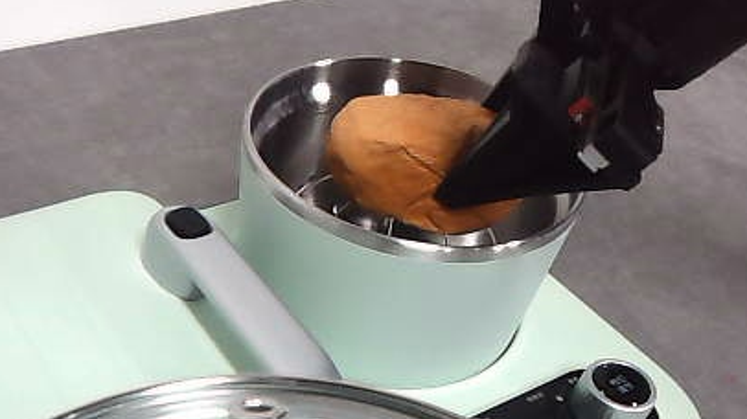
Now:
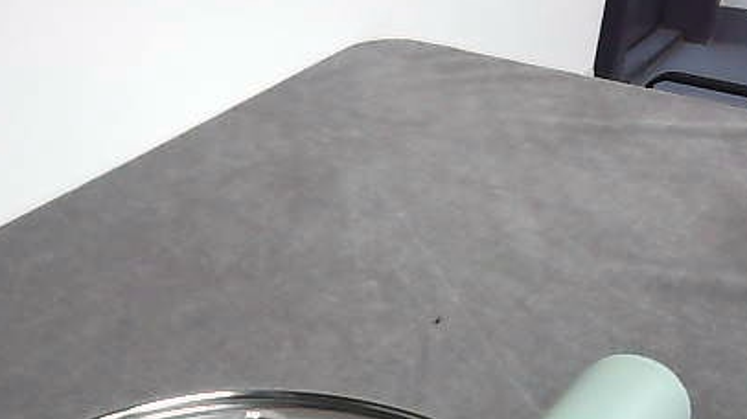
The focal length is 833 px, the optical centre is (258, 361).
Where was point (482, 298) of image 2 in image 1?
hidden
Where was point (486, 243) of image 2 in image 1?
hidden
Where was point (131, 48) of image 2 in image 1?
out of view
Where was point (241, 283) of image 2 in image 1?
hidden
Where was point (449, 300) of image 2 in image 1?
hidden
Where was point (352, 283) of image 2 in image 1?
hidden
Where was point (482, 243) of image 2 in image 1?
hidden
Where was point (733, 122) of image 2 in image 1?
out of view
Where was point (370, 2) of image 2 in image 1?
out of view
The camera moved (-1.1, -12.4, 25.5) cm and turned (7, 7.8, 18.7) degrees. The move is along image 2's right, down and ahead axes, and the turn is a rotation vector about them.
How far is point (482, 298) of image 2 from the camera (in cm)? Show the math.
Same point in image 1: hidden, so can't triangulate
Depth: about 46.7 cm
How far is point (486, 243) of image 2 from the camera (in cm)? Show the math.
Same point in image 1: hidden, so can't triangulate
Depth: about 50.9 cm
